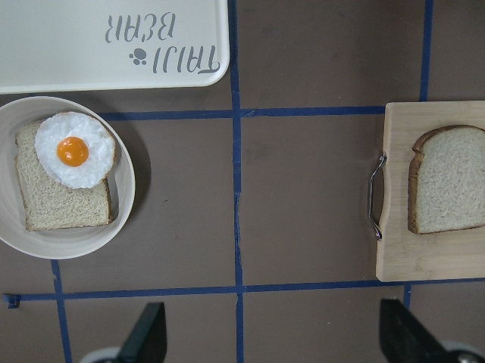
claw tip to the bread at (447, 166) distance: 37.9cm
left or right the plate at (70, 242): left
end effector to the plate at (70, 242) axial: 29.1cm
